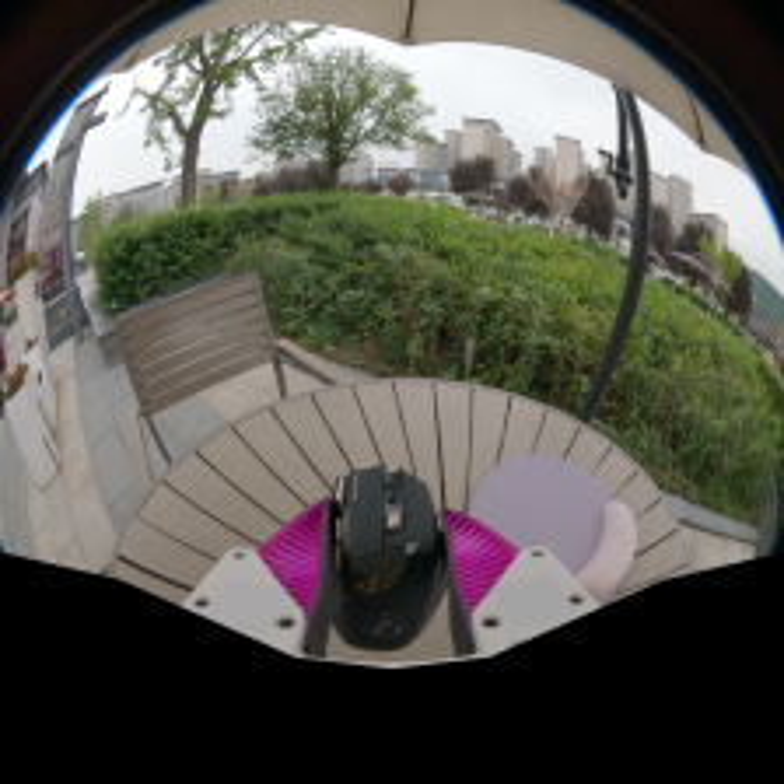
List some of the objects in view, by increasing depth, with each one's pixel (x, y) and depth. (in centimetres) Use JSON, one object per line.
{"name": "purple round mouse pad", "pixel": [547, 502], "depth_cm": 34.7}
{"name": "brown slatted chair", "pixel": [190, 341], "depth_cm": 73.3}

